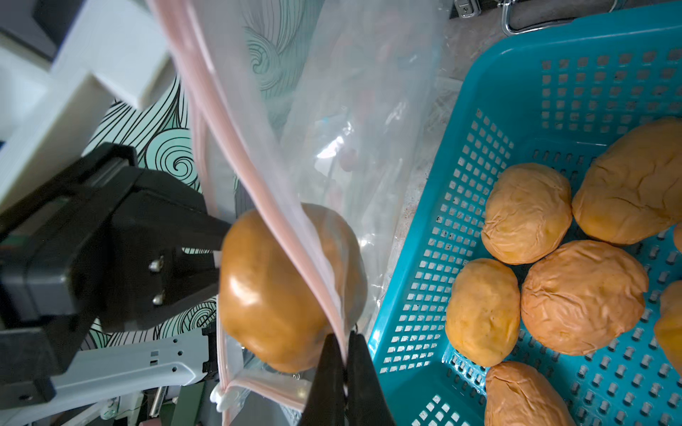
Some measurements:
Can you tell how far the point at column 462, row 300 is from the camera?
~226 mm
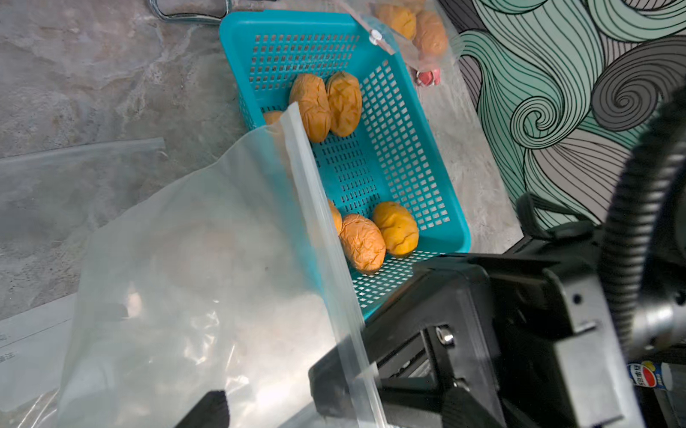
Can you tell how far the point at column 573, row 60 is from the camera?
~616 mm
